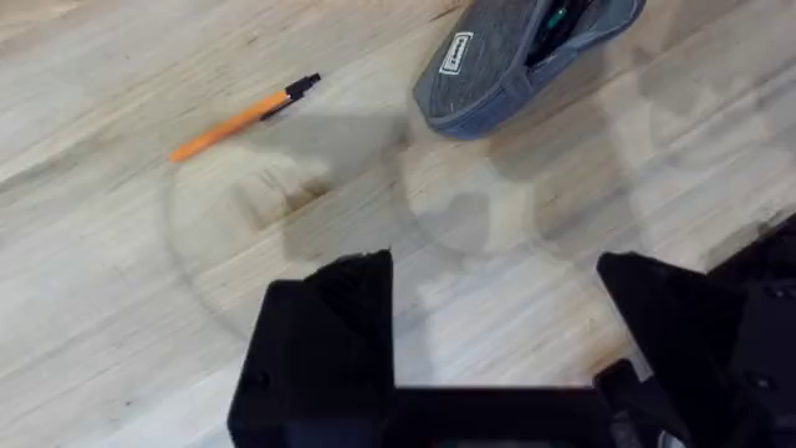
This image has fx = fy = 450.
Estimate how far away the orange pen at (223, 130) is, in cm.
39.2
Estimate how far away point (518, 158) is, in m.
0.454
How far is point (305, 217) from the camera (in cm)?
41.9
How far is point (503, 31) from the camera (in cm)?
35.7
